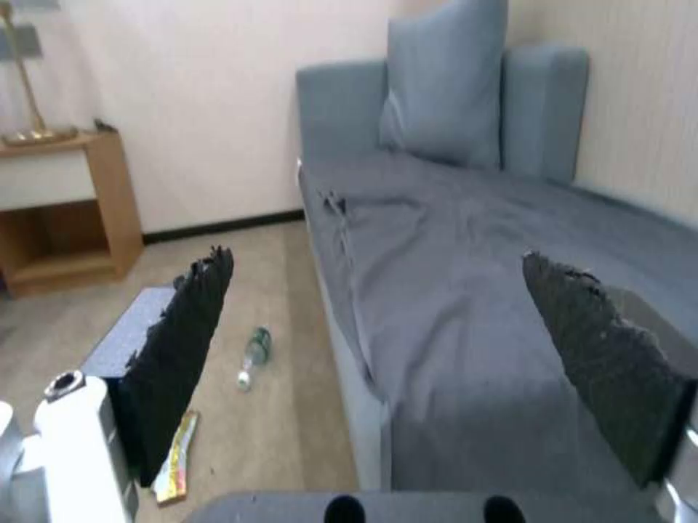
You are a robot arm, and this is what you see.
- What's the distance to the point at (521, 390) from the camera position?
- around 17.6 inches
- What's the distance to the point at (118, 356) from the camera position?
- around 2.9 inches
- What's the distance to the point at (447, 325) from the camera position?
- around 20.1 inches
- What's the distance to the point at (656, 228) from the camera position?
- around 28.8 inches
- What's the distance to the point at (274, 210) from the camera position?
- around 73.5 inches
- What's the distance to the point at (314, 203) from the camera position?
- around 40.9 inches
